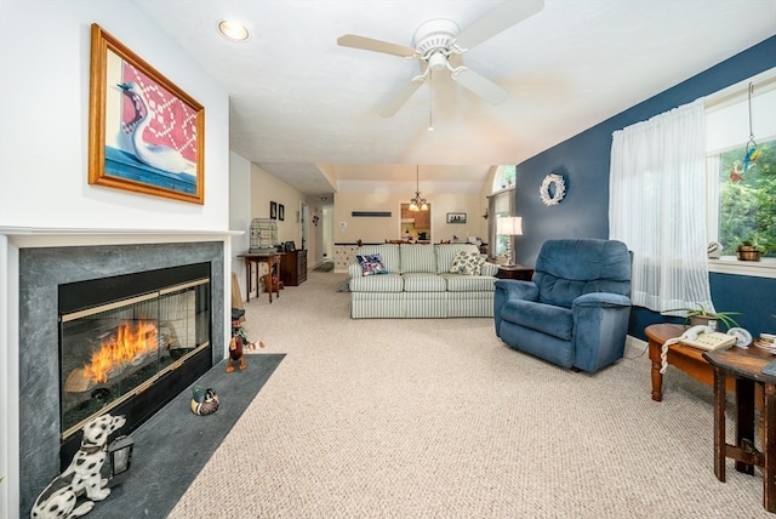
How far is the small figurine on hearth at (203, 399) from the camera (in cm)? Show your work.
Opposite edges: (190, 401), (219, 401)
Actual span ≈ 17.6 cm
Apparent span = 219 − 190 = 29 px
Focal length ≈ 300 px
Distance = focal length × actual span ÷ apparent span = 300 × 17.6 ÷ 29 = 182.1 cm
